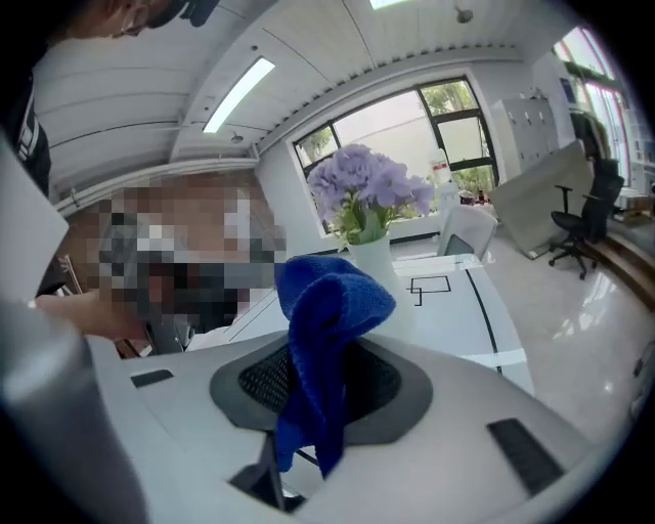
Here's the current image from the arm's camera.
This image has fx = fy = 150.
If I'm looking through this camera, how far away is the spot at (257, 180)? Answer in a sentence.
The spot at (257, 180) lies at roughly 3.49 metres from the camera.
Checking: how far is the spot at (401, 123) from my camera right now? Answer in a sentence.
Relative to the camera, the spot at (401, 123) sits at a depth of 2.02 metres.
I want to know how far the spot at (285, 166) is from the camera. Answer in a sentence.
The spot at (285, 166) has a depth from the camera of 3.03 metres.
